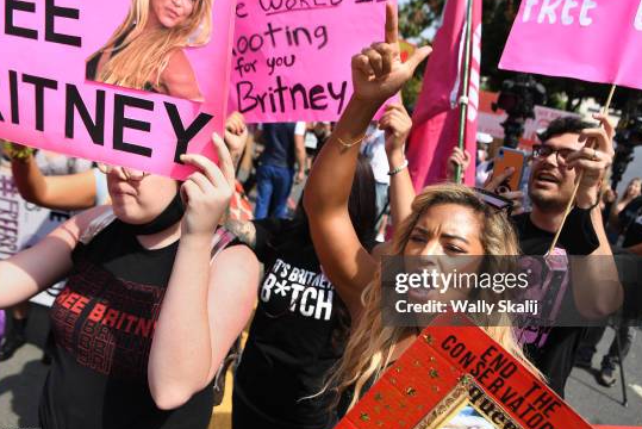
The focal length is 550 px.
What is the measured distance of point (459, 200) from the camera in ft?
5.14

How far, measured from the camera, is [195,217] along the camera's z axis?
1.27 meters

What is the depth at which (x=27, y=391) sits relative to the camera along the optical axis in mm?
3537

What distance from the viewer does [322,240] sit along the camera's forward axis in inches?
65.2

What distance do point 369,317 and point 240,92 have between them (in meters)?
1.57

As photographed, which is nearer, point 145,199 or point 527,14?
point 145,199

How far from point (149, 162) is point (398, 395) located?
0.83 m

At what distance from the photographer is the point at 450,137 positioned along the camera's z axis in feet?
8.60

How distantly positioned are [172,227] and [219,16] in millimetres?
617

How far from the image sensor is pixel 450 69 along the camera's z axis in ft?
8.76

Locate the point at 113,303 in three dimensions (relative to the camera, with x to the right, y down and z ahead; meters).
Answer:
(-0.59, 0.25, 1.56)

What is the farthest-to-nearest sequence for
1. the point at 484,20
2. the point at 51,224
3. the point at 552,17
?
the point at 484,20
the point at 51,224
the point at 552,17

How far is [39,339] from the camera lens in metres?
4.11

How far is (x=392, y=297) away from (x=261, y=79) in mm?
1656

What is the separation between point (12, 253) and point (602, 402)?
15.8 feet

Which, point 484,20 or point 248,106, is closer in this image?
point 248,106

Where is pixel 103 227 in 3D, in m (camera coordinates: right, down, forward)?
(-0.67, 0.04, 1.68)

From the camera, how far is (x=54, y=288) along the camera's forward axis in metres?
3.94

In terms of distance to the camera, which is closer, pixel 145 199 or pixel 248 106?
pixel 145 199

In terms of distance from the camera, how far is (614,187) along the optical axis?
32.7 feet

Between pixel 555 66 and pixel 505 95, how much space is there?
498 cm

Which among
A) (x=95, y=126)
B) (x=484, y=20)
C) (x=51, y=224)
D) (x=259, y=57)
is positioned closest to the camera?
(x=95, y=126)

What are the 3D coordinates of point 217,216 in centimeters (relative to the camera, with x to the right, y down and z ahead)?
(-24, 0, 129)
